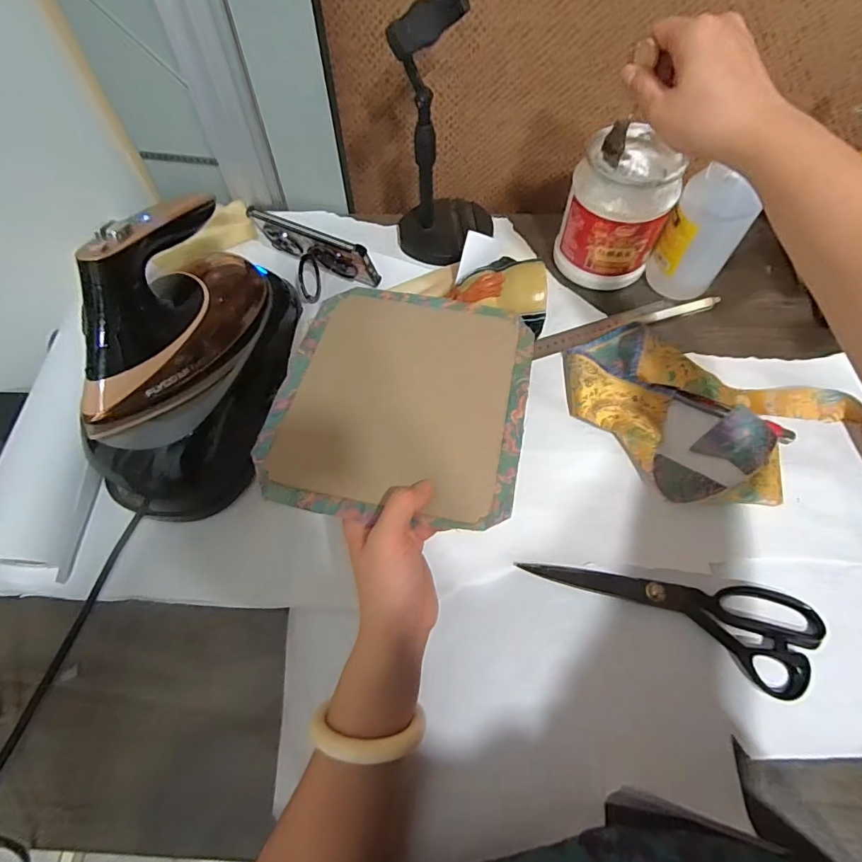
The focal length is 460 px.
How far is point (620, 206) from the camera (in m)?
0.467
